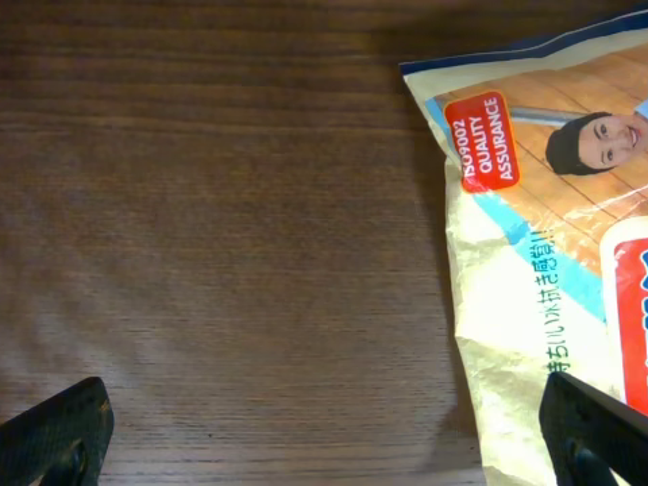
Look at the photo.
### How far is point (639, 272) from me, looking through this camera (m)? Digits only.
0.132

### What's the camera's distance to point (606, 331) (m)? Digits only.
0.145

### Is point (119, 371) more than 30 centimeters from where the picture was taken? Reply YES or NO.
NO

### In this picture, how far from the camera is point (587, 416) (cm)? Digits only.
7.9

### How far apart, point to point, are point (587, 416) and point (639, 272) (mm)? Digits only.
76

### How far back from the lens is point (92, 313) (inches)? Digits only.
7.2

